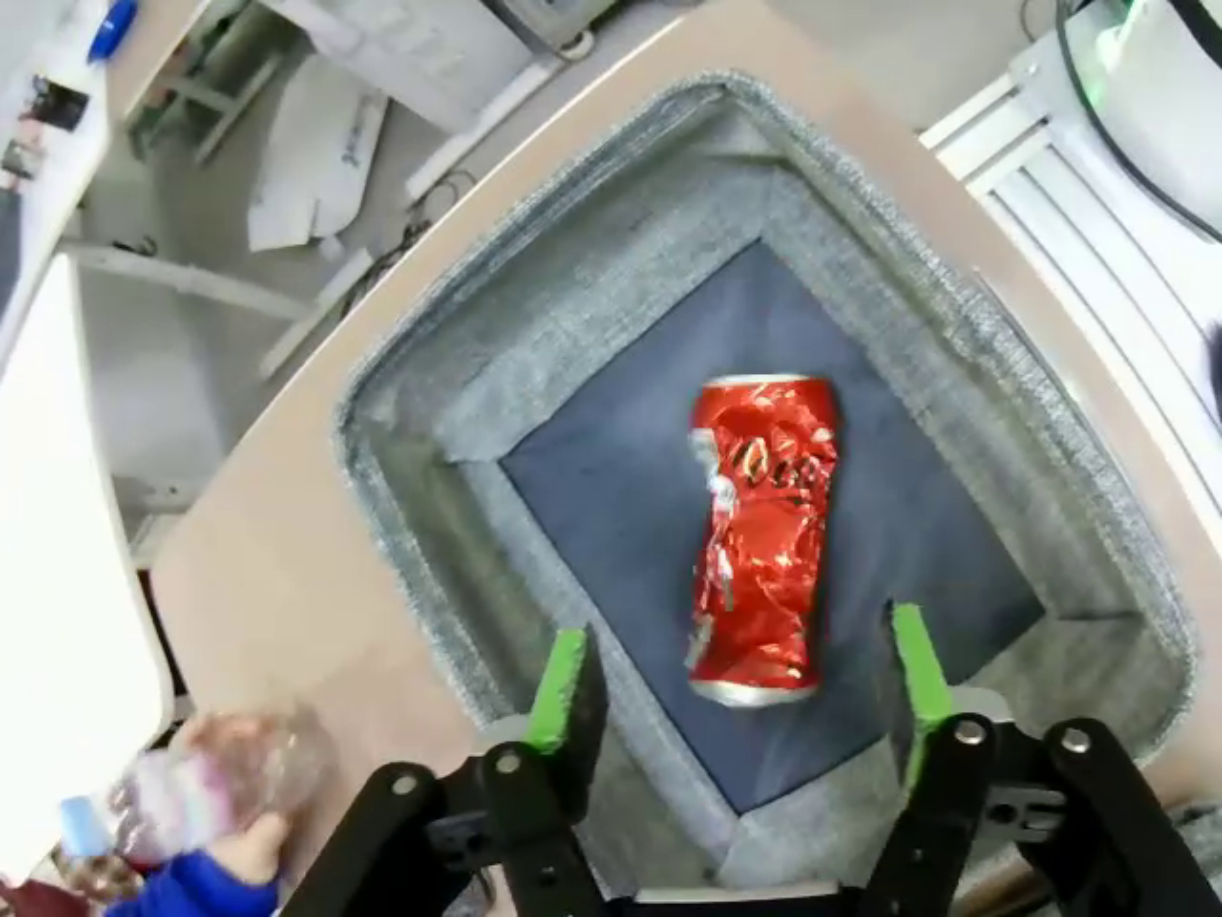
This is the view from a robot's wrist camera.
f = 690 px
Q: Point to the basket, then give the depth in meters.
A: (x=571, y=344), 0.312 m
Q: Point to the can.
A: (x=764, y=545)
